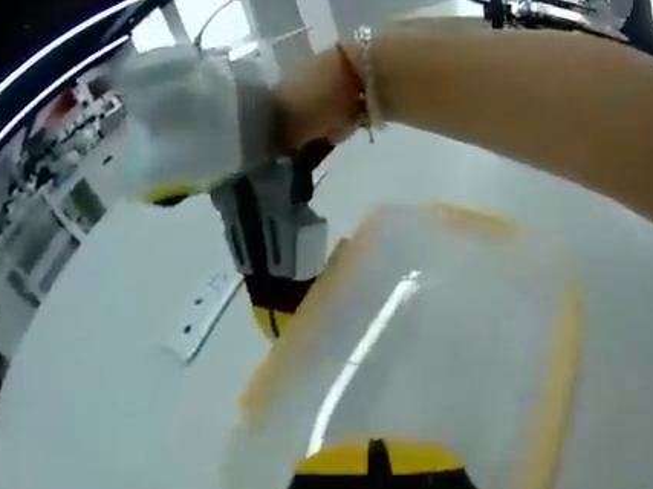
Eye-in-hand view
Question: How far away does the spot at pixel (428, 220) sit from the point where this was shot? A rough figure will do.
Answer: 30 cm

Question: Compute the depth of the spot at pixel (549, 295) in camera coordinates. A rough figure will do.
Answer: 20 cm

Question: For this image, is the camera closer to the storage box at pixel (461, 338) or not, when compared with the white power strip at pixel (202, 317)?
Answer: yes

